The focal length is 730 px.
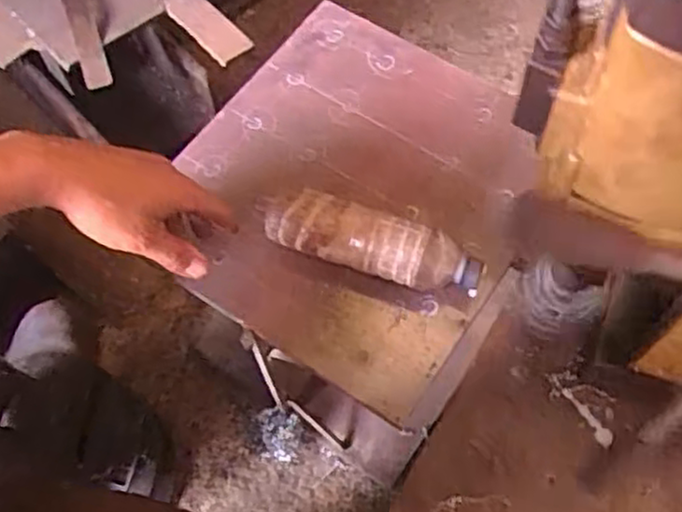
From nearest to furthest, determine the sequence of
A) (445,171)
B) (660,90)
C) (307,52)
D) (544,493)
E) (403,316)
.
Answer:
(660,90)
(544,493)
(403,316)
(445,171)
(307,52)

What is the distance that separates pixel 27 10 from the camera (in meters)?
0.986

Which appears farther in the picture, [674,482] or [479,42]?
[479,42]

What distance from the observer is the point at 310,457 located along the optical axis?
1.081 metres

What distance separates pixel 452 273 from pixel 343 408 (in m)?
0.413

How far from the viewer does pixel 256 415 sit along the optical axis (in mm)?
1113

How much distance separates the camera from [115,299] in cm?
117.9

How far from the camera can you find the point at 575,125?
0.406 meters

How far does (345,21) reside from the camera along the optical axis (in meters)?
0.924

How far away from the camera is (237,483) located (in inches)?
42.54

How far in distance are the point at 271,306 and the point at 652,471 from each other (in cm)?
40.8

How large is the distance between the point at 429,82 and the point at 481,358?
34.3 centimetres

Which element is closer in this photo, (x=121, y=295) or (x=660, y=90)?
(x=660, y=90)

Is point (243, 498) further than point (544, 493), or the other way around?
point (243, 498)

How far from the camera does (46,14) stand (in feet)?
3.215

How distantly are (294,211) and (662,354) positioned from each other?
0.370m

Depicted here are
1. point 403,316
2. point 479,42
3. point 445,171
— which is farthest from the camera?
point 479,42

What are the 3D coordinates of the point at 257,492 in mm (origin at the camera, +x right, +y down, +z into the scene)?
(-124, 353, 1074)

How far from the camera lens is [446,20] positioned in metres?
1.517

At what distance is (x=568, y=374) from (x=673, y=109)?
41.2 centimetres

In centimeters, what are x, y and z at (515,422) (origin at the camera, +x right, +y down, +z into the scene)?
(17.1, 16.3, 69.9)

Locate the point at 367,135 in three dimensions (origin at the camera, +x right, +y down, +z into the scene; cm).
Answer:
(3.2, -14.2, 85.8)

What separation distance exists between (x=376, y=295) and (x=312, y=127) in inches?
9.06
